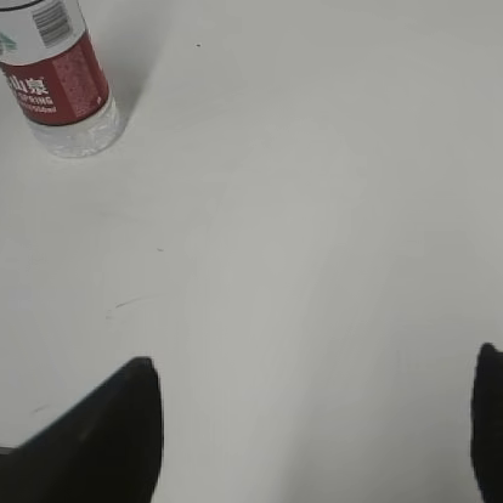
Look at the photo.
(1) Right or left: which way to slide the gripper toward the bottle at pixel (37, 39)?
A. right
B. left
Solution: B
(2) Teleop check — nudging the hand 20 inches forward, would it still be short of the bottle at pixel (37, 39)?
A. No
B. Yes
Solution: A
